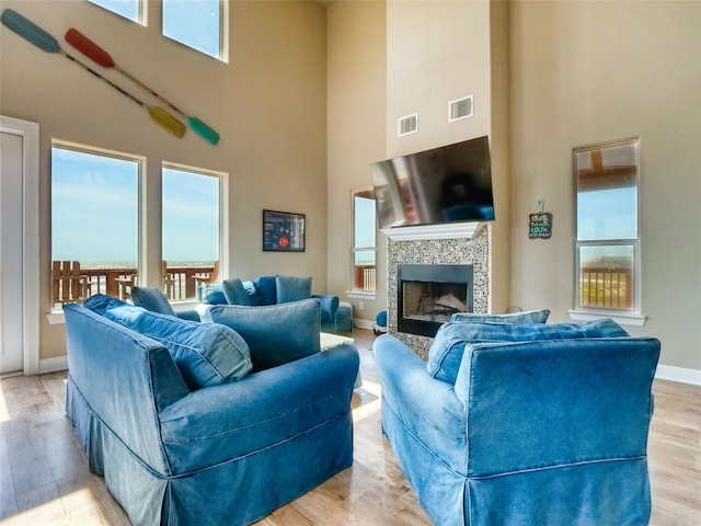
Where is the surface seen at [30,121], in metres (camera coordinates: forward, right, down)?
(3.53, -3.14, -1.39)

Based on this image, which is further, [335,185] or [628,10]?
[335,185]

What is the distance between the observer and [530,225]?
4.15m

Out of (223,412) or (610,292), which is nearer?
(223,412)

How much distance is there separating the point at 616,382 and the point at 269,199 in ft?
16.5

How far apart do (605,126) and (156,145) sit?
16.5 ft

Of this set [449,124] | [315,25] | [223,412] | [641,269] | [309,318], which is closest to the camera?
[223,412]

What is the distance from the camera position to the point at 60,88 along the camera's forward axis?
147 inches

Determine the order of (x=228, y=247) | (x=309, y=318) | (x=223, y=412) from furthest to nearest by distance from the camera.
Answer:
(x=228, y=247)
(x=309, y=318)
(x=223, y=412)

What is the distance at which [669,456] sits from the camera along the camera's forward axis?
2.08 meters

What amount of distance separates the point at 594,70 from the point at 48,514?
17.8 ft

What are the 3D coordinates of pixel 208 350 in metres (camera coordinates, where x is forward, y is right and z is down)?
(1.48, -0.58, 0.36)

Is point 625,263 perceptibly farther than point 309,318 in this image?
Yes

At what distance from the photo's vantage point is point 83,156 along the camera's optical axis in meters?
3.97

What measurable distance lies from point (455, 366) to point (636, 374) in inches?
25.5

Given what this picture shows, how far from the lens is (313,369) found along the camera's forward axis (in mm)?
1743

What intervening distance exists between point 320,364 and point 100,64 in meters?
4.33

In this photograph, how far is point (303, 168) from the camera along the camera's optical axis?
6.09m

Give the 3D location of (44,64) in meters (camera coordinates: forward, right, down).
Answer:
(3.62, -3.08, -2.00)

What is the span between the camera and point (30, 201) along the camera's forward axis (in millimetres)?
3518

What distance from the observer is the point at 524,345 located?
1272 millimetres

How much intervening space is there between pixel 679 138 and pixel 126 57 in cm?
580

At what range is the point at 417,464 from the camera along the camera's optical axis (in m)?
1.61
